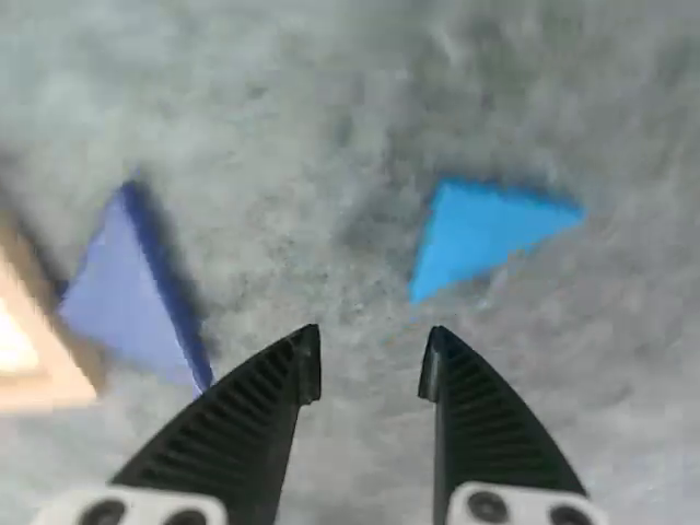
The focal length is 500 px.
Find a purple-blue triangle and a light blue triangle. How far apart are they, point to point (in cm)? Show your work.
Purple-blue triangle: pixel (129, 293), depth ≈ 13.4 cm
Light blue triangle: pixel (481, 229), depth ≈ 11.8 cm
Gap in the image plane ≈ 9.2 cm
Depth gap = 13.4 − 11.8 = 1.6 cm
Distance = √(gap in the image plane² + depth gap²) = √(9.2² + 1.6²) = 9.3 cm
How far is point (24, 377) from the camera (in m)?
0.15
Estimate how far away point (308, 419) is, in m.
0.17
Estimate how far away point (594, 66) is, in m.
0.10
